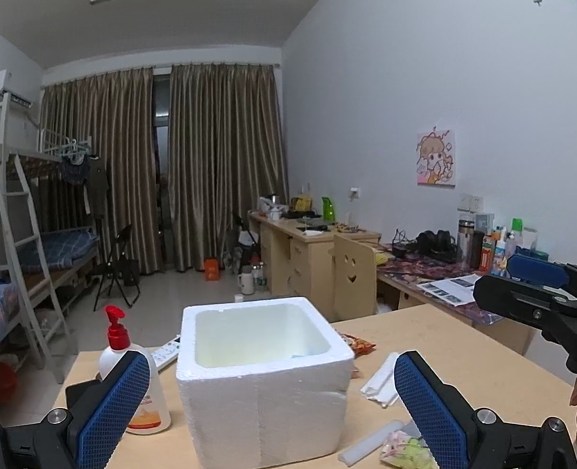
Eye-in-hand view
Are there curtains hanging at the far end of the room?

Yes, long brown curtains hang at the far end.

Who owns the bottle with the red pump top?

Can't tell from the photo.

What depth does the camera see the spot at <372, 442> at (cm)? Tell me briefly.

About 30.2 cm from the camera.

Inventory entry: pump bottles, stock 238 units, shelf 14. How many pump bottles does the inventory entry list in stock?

The entry lists 238 units in stock.

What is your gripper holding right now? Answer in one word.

Nothing

